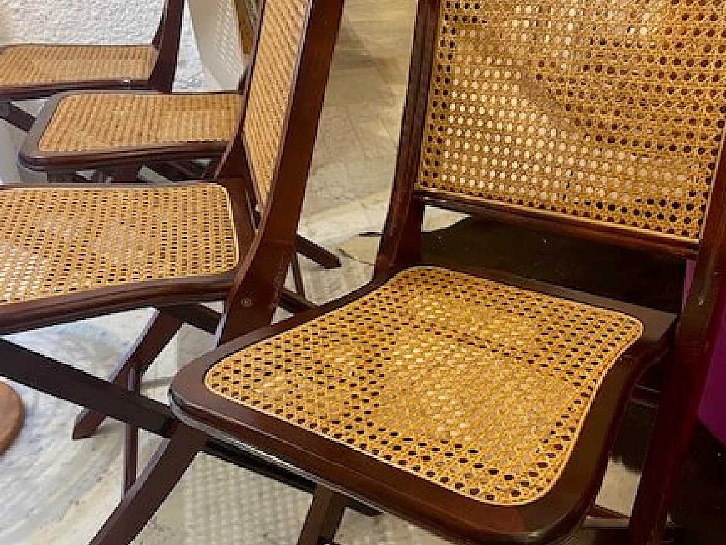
In the real world, the longest dimension of the cane seat at (441, 380) is about 0.44 m.
